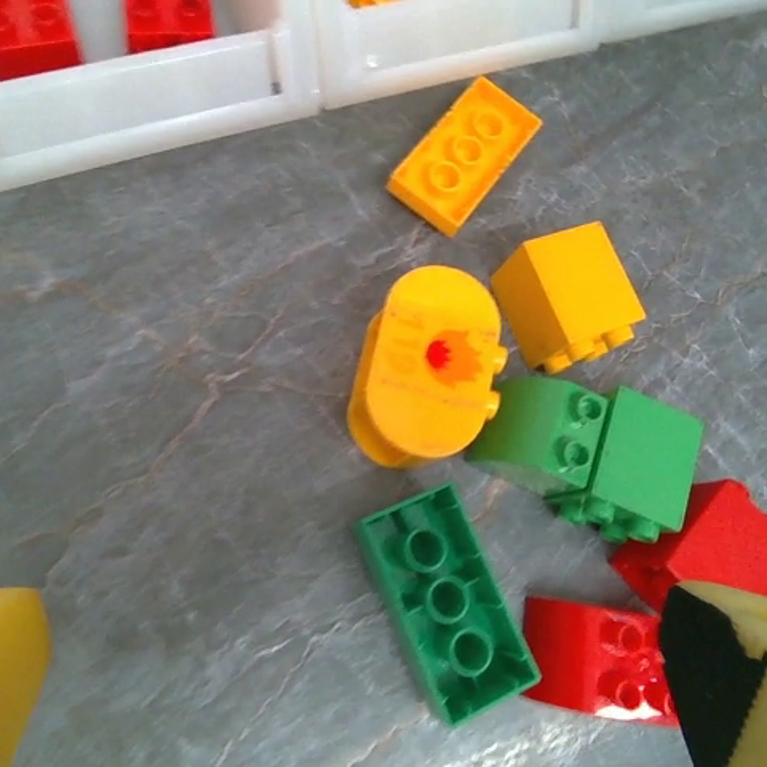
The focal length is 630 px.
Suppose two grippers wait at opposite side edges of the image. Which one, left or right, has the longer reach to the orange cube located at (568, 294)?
Left

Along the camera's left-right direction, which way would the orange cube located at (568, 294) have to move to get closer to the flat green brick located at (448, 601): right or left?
Left

